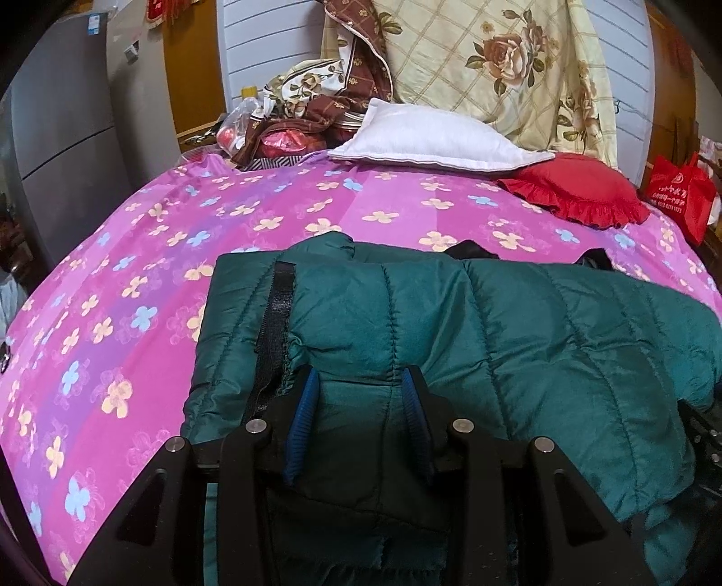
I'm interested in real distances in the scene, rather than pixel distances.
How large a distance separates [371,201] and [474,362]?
312 millimetres

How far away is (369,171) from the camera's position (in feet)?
1.552

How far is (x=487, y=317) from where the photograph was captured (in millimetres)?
119

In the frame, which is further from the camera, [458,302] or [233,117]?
[233,117]

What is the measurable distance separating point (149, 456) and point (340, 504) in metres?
0.145

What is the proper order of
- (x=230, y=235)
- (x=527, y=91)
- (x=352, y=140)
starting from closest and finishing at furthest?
1. (x=230, y=235)
2. (x=352, y=140)
3. (x=527, y=91)

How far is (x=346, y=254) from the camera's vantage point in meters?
0.197

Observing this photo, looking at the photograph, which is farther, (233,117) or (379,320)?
(233,117)

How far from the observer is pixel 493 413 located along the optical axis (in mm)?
96

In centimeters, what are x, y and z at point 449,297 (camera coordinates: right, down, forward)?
(4.0, -0.2, 12.3)

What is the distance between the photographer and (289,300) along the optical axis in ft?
0.402

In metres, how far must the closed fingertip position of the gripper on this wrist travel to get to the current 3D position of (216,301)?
0.092

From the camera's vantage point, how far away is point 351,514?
74 mm

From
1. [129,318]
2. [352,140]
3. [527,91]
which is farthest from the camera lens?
[527,91]

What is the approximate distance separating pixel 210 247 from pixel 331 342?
274 millimetres

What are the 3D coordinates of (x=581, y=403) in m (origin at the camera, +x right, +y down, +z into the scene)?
(0.098, 0.045, 0.088)

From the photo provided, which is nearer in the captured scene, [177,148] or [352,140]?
[352,140]

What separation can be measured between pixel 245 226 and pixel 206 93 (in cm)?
103.0

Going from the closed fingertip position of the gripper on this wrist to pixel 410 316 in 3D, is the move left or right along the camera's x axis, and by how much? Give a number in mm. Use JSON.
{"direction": "right", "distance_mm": 22}

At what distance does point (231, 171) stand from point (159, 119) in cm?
91.7

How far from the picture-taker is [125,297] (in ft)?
0.816

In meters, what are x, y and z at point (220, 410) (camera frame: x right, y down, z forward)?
(-0.061, 0.047, 0.103)

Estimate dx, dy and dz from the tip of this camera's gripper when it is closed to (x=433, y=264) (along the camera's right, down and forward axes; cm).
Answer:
(3.6, -5.4, 0.3)

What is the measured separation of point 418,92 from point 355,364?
0.885 meters

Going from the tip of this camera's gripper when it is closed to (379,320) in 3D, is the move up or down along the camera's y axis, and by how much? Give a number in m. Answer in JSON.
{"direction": "up", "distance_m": 0.027}

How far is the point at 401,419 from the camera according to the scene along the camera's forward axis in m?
0.100

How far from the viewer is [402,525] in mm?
71
